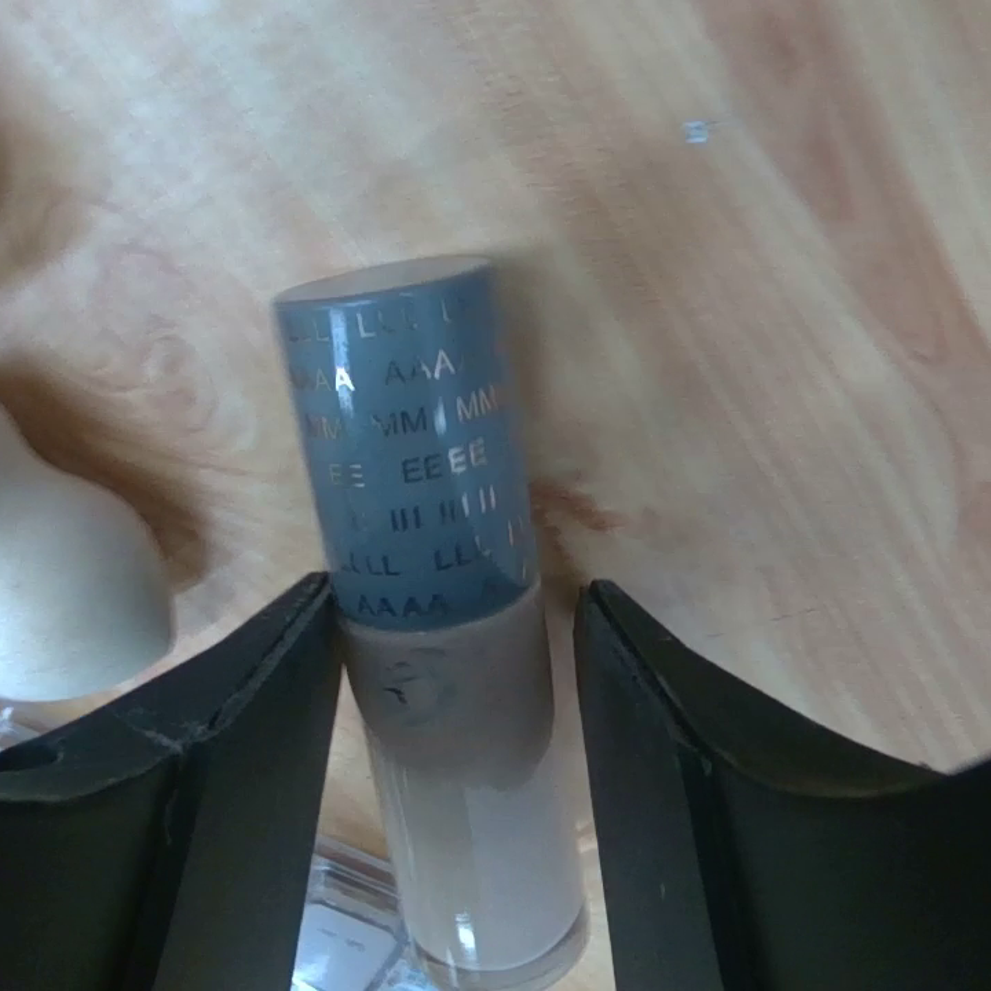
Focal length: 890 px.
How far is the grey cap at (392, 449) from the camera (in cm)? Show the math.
Real size ≈ 2.9 cm
Endpoints: (309, 466), (517, 425)
Size in the image = √((517 − 309)² + (466 − 425)²) = 212 px
Distance = focal length × real size / size in the image = 890 × 2.9 / 212 = 12.2 cm
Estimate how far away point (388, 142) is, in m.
0.13
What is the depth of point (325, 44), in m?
0.12
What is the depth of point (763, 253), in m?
0.13
